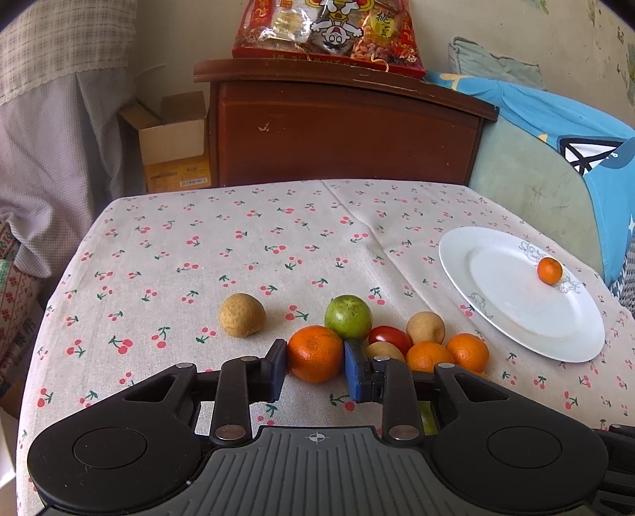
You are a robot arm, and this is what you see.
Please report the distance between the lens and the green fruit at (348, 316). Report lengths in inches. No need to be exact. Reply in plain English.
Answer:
In this image, the depth of the green fruit at (348, 316) is roughly 6 inches.
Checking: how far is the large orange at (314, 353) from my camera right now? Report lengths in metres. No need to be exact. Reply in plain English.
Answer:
The large orange at (314, 353) appears at a camera distance of 0.13 metres.
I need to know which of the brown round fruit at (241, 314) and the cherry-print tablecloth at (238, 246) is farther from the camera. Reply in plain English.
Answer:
For the brown round fruit at (241, 314) versus the cherry-print tablecloth at (238, 246), the deeper object is the cherry-print tablecloth.
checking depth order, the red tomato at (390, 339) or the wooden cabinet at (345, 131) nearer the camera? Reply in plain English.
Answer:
For the red tomato at (390, 339) versus the wooden cabinet at (345, 131), closer to the camera is the red tomato.
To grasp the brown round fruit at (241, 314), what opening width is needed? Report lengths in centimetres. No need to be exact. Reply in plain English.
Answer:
The brown round fruit at (241, 314) has a width of 3 centimetres.
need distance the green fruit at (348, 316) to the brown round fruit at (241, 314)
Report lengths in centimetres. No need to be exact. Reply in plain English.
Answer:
The green fruit at (348, 316) and the brown round fruit at (241, 314) are 6 centimetres apart.
